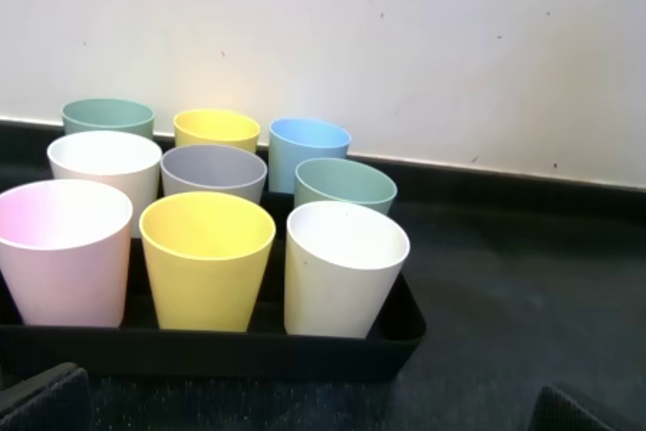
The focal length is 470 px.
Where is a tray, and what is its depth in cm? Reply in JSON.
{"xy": [142, 351], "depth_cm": 26.9}
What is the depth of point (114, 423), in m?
0.256
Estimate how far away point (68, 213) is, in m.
0.287
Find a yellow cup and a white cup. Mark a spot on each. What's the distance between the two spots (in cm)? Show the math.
Yellow cup: pixel (206, 229), depth ~ 30.6 cm
White cup: pixel (106, 157), depth ~ 36.6 cm
Gap in the image plane ~ 10.8 cm
Depth gap = 36.6 - 30.6 = 6.0 cm
Distance = sqrt(gap in the image plane**2 + depth gap**2) = sqrt(10.8**2 + 6.0**2) = 12.4 cm
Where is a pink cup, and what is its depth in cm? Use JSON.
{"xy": [56, 223], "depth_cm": 28.6}
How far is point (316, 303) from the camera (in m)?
0.281
